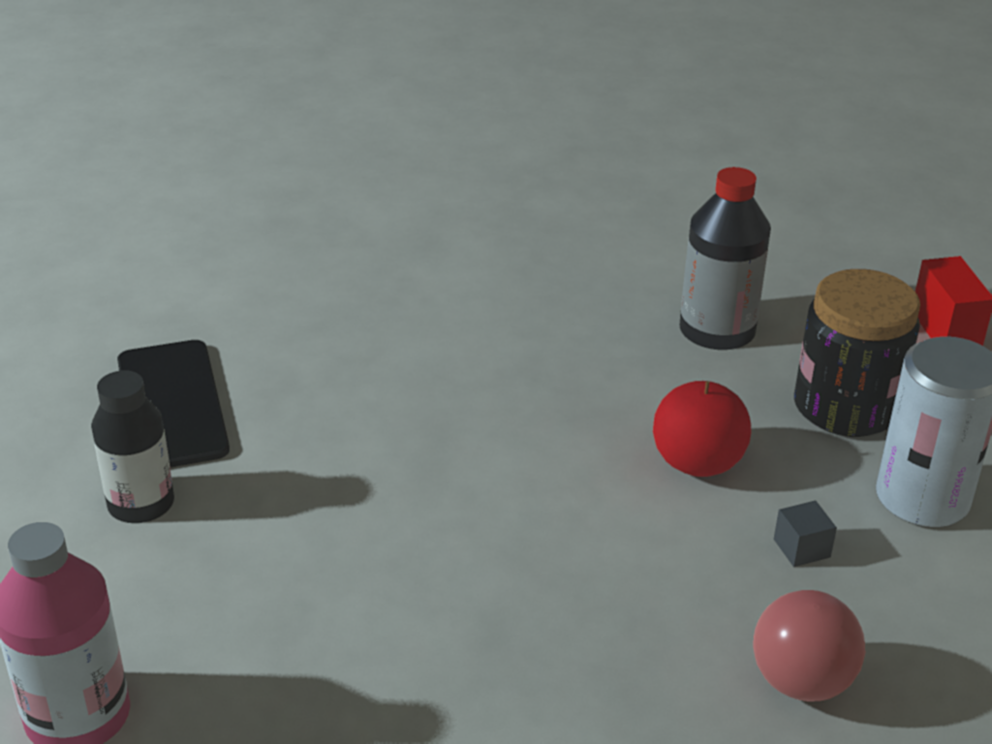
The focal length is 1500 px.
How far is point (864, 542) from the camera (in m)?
1.033
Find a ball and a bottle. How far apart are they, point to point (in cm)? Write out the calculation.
Ball: at (809, 645), depth ≈ 88.0 cm
Bottle: at (131, 449), depth ≈ 99.8 cm
Offset across the image ≈ 44.0 cm
Depth offset = 99.8 - 88.0 = 11.8 cm
Total distance = √(offset across the image² + depth offset²) = √(44.0² + 11.8²) = 45.6 cm
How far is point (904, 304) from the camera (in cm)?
107.7
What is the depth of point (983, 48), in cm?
165.3
